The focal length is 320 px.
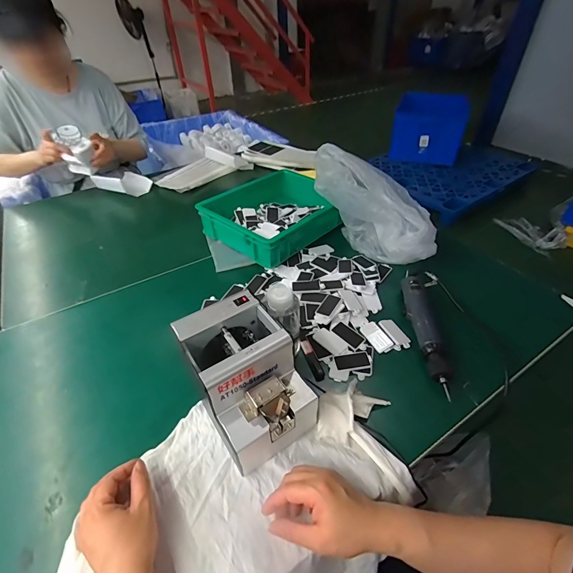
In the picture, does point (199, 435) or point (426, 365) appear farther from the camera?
point (426, 365)

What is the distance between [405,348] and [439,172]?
2.256m

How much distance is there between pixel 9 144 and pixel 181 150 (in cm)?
73.9

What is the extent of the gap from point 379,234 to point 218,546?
2.093 ft

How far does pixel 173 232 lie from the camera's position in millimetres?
884

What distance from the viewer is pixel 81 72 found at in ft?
3.489

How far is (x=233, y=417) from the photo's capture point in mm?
410

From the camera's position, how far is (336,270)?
28.79 inches

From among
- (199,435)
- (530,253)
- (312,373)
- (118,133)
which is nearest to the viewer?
(199,435)

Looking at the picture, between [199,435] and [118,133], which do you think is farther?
[118,133]

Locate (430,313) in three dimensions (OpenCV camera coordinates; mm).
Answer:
(263, 50, 593)

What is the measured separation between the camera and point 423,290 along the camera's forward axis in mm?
638

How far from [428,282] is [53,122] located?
123.8cm

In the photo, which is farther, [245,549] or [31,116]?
[31,116]

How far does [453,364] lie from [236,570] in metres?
0.415

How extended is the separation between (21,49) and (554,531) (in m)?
1.487

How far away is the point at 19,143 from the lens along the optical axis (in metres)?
1.051

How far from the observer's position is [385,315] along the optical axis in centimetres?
63.6

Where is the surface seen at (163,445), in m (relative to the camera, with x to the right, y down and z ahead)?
(-0.175, 0.225, 0.461)

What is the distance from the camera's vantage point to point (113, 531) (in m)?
0.332

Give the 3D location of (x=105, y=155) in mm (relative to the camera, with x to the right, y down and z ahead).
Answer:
(-588, -426, 1054)

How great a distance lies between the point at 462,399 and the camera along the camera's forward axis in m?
0.518

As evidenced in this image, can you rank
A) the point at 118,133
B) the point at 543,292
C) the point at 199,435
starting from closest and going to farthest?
the point at 199,435, the point at 543,292, the point at 118,133
